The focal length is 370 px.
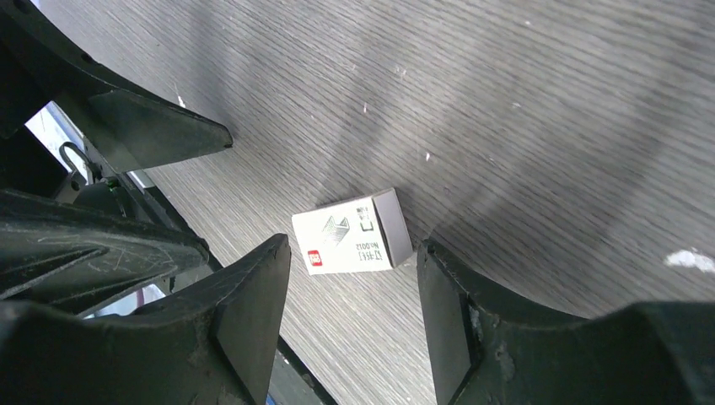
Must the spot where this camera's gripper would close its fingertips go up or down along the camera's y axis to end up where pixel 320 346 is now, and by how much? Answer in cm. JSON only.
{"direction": "down", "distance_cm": 7.1}

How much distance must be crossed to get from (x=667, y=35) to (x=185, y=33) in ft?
0.786

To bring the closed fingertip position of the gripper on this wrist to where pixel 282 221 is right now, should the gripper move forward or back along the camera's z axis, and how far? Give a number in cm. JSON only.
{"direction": "forward", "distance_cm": 6.4}

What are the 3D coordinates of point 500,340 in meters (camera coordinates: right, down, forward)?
(0.023, 0.023, 0.060)

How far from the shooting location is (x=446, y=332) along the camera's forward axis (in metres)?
0.096

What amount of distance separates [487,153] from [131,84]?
187 millimetres

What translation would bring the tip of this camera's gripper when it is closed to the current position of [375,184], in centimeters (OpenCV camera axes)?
(1.0, -2.5, 1.1)

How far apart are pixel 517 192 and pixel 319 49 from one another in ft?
0.339

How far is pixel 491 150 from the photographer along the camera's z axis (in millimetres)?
124

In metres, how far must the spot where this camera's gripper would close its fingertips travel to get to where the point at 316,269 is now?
0.036

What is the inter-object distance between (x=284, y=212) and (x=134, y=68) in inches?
7.62

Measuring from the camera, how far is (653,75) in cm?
9.2

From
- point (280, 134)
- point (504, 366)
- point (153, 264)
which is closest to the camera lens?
point (504, 366)

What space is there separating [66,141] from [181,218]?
194 mm

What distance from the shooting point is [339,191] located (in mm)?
176

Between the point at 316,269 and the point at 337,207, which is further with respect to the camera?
the point at 316,269

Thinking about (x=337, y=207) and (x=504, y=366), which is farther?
(x=337, y=207)

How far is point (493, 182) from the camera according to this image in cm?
12.6

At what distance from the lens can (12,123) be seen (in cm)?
16.5

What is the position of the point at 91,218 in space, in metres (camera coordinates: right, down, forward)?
(-0.097, 0.005, 0.130)

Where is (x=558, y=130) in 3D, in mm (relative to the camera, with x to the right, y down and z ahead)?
(60, -22, 109)

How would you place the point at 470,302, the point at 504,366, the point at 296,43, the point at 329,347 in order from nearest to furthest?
1. the point at 504,366
2. the point at 470,302
3. the point at 296,43
4. the point at 329,347

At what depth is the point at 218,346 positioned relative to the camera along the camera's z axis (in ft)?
0.241

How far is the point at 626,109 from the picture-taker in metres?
0.097

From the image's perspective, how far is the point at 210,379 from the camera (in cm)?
7.0

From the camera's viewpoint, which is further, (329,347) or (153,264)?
(329,347)

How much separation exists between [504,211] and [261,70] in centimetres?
13.9
